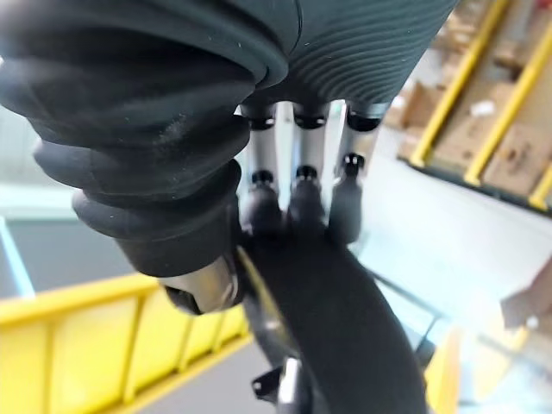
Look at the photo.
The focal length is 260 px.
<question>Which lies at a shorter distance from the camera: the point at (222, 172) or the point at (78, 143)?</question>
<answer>The point at (78, 143)</answer>
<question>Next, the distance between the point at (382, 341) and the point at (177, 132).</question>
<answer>~0.122 meters</answer>
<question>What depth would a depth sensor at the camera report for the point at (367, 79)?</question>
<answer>~0.081 meters</answer>
